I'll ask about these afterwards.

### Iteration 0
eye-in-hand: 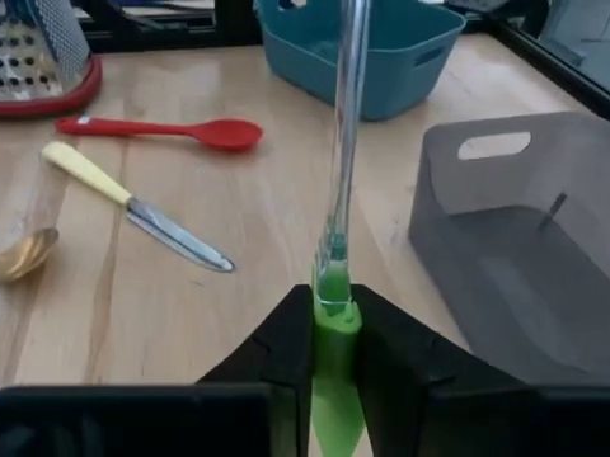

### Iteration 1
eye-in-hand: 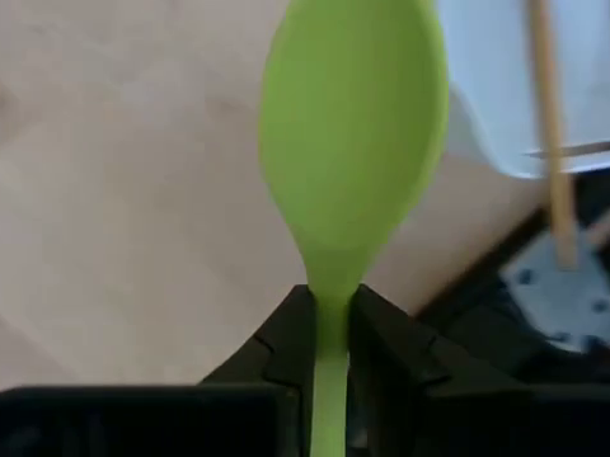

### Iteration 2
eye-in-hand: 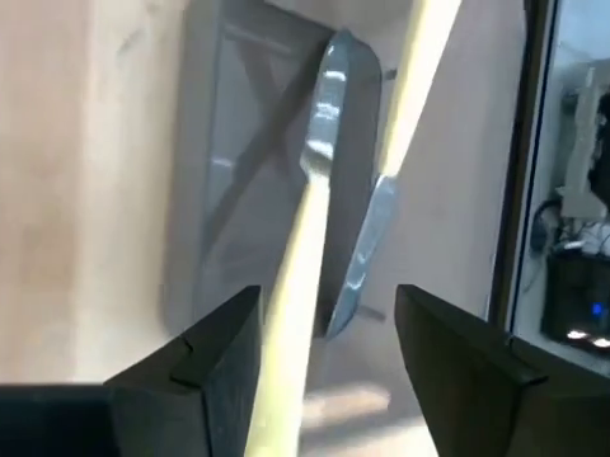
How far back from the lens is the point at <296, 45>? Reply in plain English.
It's about 210 mm away.

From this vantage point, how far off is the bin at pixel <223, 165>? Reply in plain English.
It's roughly 196 mm from the lens.

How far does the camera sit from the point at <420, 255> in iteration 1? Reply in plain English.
Roughly 238 mm from the viewpoint.

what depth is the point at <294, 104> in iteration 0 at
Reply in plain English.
Maybe 443 mm.

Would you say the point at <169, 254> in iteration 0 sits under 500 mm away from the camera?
Yes.

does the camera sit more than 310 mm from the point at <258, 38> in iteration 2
No.

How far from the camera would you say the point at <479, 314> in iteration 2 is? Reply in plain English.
The camera is 336 mm from the point at <479, 314> in iteration 2.

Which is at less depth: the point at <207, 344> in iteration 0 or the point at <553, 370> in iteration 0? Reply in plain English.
The nearer one is the point at <553, 370> in iteration 0.

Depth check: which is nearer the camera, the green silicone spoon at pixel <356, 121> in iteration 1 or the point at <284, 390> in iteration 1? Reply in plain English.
The point at <284, 390> in iteration 1 is in front.

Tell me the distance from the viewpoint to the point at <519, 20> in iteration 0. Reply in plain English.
Estimated at 609 mm.

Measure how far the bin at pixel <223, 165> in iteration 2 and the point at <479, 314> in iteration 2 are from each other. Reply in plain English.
I get 248 mm.

